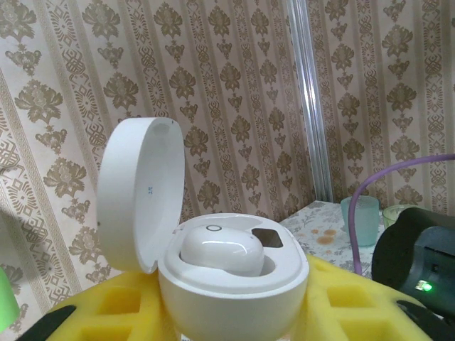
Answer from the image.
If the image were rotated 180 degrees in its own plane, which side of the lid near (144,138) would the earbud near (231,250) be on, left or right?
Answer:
Left.
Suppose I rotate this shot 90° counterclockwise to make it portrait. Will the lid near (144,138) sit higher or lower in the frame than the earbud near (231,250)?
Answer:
Lower.
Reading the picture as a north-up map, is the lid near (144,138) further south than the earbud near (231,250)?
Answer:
No.
